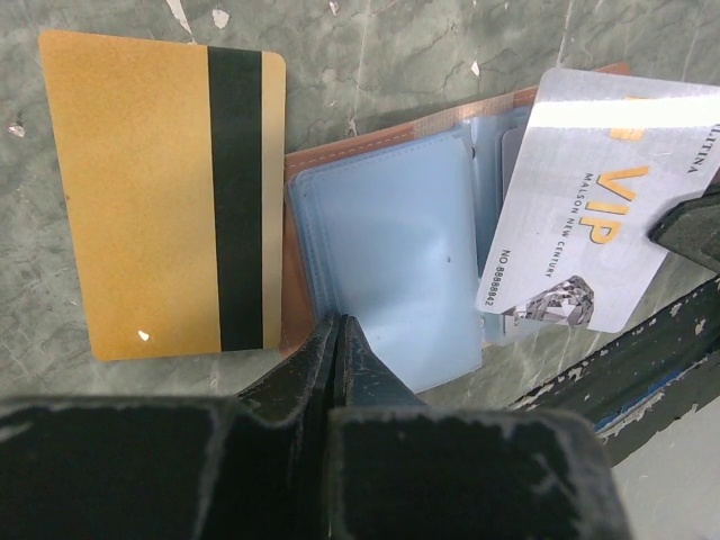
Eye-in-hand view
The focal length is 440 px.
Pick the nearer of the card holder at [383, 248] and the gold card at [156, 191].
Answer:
the gold card
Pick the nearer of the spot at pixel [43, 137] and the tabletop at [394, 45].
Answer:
the spot at pixel [43, 137]
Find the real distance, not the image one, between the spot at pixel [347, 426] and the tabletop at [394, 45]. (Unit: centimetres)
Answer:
12.5 cm
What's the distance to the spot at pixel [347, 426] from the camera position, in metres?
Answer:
0.033 m
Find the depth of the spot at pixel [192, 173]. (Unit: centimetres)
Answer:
11.4 cm
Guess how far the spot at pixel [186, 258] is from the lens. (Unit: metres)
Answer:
0.123 m
